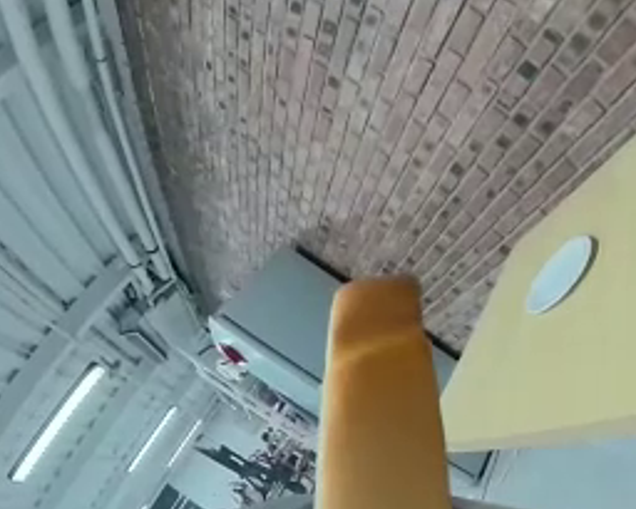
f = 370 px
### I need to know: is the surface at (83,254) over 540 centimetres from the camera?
no

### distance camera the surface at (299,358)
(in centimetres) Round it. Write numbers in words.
one hundred seventy-four centimetres

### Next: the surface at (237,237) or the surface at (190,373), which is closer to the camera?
the surface at (237,237)

